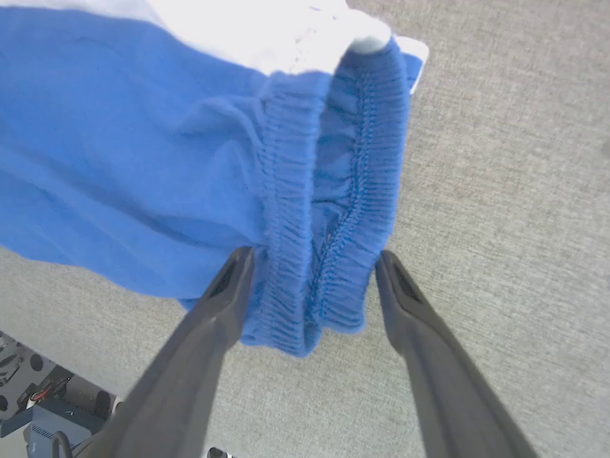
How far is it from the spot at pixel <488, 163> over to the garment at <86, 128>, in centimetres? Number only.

16.4

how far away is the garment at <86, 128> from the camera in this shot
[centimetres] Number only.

13.2

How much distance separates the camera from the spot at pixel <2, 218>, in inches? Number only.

5.8

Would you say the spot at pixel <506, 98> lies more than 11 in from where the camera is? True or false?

false

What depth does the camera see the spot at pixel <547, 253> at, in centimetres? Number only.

11.5

